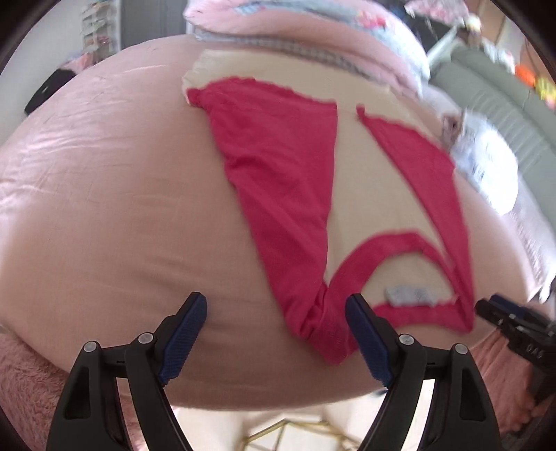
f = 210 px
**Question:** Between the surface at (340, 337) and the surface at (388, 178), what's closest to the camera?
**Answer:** the surface at (340, 337)

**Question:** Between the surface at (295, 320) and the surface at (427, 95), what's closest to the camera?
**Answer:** the surface at (295, 320)

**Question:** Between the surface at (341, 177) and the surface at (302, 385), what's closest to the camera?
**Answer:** the surface at (302, 385)

